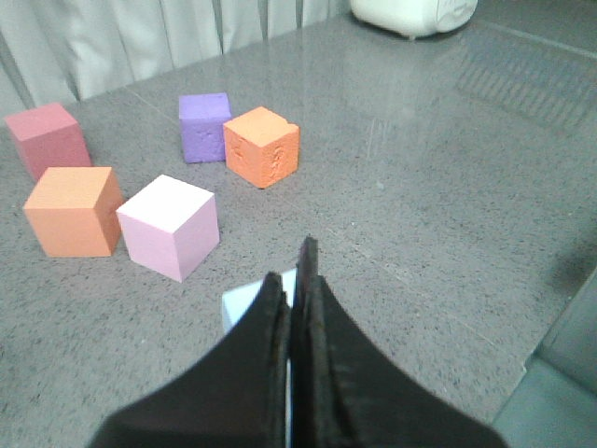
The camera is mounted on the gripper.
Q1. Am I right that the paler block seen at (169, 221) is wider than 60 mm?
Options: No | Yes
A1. Yes

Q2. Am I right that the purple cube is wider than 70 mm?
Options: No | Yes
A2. No

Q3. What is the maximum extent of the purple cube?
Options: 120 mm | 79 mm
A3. 79 mm

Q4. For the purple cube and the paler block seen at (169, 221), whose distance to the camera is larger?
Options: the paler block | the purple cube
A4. the purple cube

